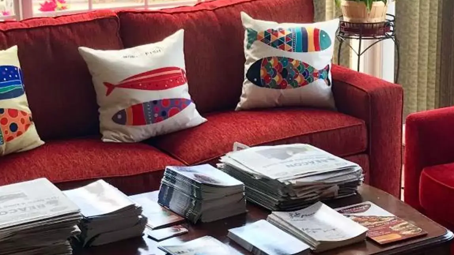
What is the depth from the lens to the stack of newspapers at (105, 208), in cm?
239.6
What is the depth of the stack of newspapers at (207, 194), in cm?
255.9
